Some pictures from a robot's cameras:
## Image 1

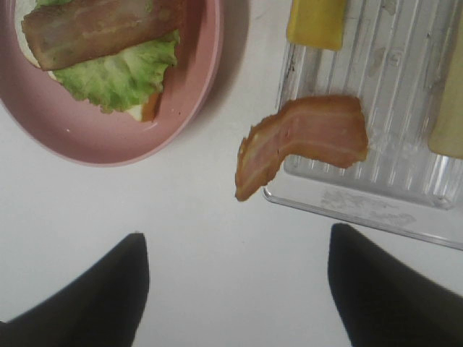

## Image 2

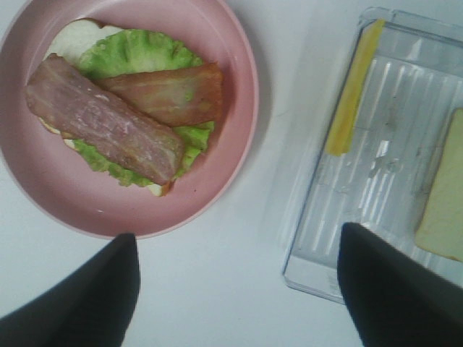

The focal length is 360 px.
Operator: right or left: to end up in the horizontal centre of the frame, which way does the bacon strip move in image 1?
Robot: left
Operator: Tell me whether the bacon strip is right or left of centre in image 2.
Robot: left
